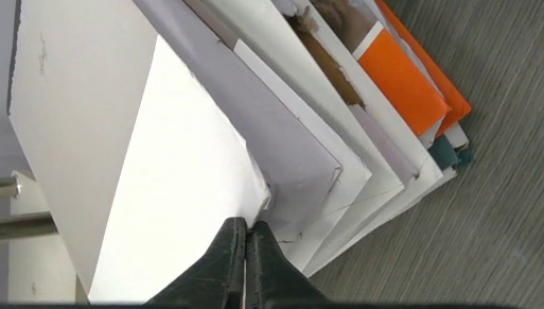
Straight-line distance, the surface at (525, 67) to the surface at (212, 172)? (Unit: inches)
7.1 inches

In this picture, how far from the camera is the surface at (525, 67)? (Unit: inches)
9.4 inches

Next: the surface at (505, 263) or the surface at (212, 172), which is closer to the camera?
the surface at (212, 172)

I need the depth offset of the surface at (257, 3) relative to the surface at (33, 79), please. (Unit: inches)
-3.9 inches

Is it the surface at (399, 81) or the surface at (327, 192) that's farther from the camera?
the surface at (399, 81)

